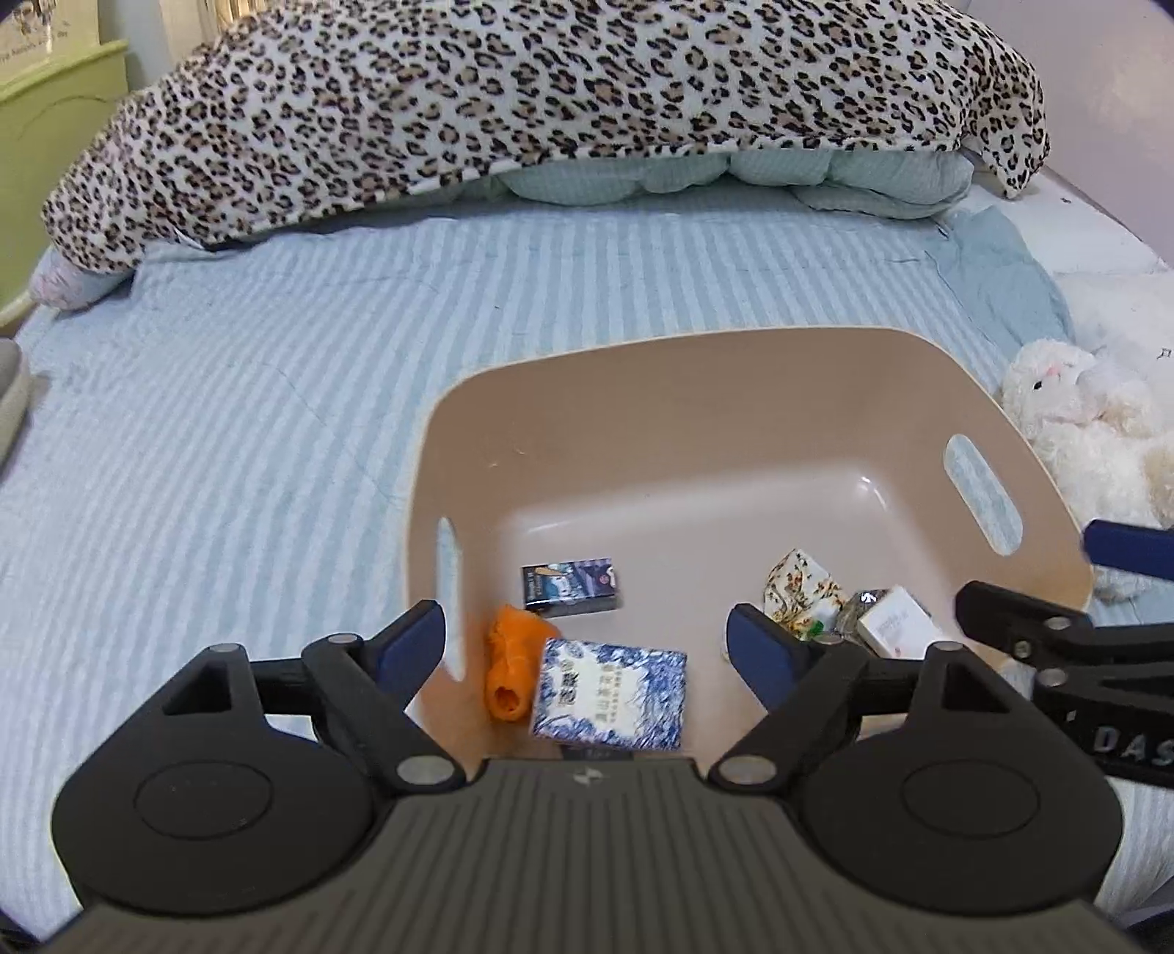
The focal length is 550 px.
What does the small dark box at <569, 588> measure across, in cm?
Somewhere near 2.9 centimetres.
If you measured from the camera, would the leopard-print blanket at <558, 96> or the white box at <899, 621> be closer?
The white box is nearer.
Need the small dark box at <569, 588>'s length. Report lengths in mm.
Approximately 50 millimetres.
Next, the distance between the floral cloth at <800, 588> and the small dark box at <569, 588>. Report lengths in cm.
It's about 12.8 centimetres.
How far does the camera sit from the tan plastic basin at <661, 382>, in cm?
The tan plastic basin at <661, 382> sits about 29.0 centimetres away.
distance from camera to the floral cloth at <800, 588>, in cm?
Around 28.6 centimetres.
